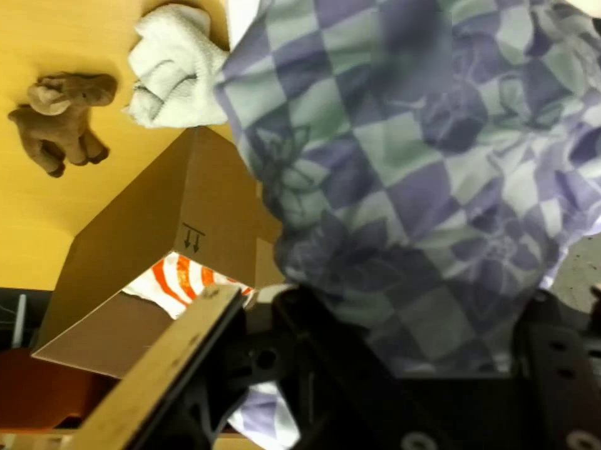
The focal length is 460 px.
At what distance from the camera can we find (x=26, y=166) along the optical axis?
832 millimetres

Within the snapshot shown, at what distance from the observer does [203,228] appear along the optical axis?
0.637 metres

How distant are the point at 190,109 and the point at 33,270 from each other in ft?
2.315

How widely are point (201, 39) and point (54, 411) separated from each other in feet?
6.466

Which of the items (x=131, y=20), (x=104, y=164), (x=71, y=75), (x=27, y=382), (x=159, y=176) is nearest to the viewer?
(x=131, y=20)

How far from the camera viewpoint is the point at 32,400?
206.8 centimetres

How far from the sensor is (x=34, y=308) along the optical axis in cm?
269.1

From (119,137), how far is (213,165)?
0.604 ft

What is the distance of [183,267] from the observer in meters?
0.764

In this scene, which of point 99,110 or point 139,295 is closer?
point 99,110

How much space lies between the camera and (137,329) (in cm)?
88.3

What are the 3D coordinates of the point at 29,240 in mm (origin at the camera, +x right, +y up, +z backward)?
(-580, -33, -1003)

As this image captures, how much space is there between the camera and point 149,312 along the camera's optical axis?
894 millimetres

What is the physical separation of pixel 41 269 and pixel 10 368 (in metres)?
1.538

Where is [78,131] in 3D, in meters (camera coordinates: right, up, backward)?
(-0.343, 0.145, -0.721)

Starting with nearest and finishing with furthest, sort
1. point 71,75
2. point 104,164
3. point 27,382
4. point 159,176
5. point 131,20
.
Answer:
point 131,20 < point 71,75 < point 159,176 < point 104,164 < point 27,382

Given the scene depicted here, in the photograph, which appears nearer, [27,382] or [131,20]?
[131,20]

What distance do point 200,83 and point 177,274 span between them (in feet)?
1.069

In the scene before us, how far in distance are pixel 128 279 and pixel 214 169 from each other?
20.5 cm

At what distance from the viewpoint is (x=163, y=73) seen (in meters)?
0.644

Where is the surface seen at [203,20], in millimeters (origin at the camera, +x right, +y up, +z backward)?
(-125, 266, -601)

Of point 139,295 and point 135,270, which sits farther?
point 139,295

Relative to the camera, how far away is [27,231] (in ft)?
3.213
